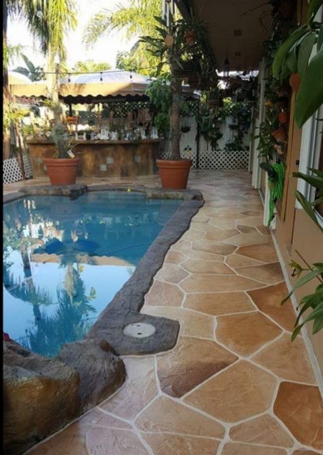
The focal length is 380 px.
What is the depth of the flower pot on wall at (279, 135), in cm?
371.8
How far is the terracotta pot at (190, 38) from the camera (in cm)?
535.5
